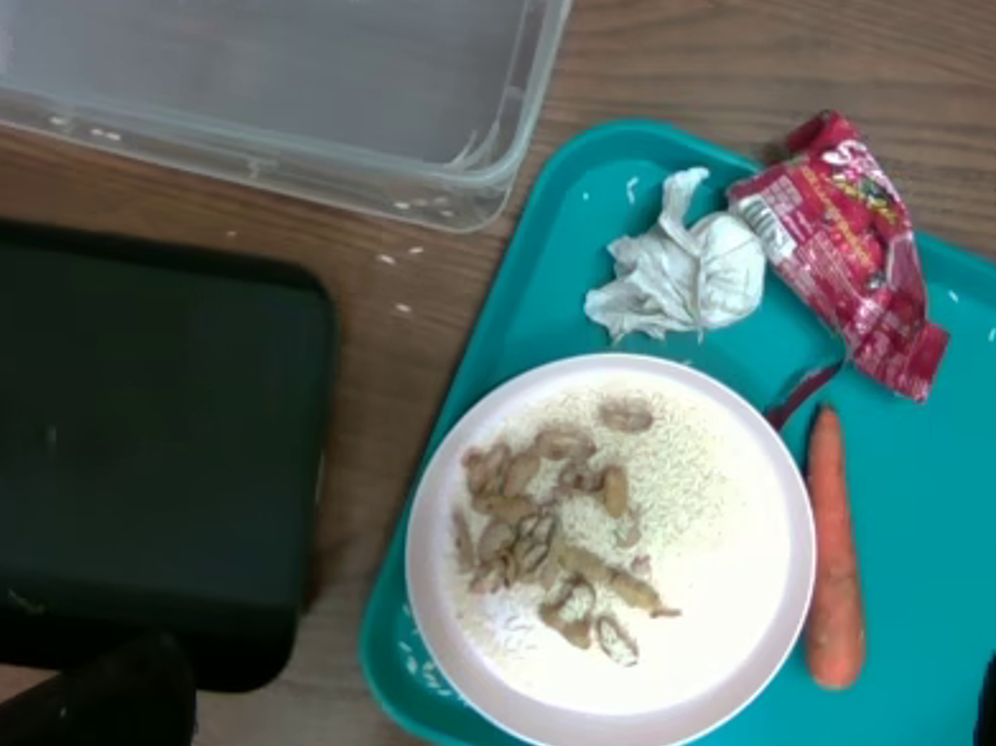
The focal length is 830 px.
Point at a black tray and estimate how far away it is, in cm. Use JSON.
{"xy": [52, 388], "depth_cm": 37.5}
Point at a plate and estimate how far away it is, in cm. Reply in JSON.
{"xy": [582, 731], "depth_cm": 38.5}
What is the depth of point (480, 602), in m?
0.386
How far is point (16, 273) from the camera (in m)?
0.372
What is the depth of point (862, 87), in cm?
39.3
